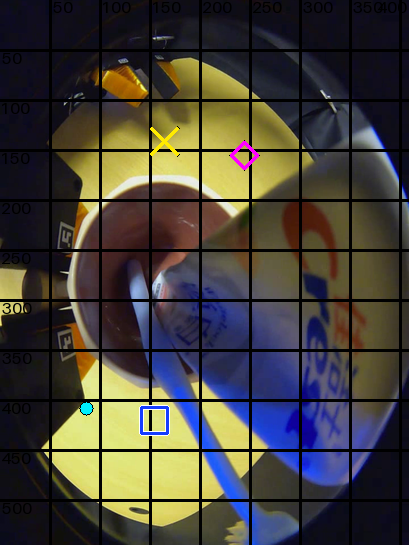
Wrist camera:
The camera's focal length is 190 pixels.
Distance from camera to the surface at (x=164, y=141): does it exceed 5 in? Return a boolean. True
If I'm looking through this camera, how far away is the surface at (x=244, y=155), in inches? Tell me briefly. Depth: 9.7 in.
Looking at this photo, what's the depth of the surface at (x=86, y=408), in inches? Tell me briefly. Roughly 4.6 in.
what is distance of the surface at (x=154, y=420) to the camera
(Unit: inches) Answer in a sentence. Its depth is about 5.8 in.
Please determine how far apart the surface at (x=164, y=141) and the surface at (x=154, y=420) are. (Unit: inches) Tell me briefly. ~13.9 in
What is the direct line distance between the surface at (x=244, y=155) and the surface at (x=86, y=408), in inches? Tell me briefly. About 16.9 in, straight-line.
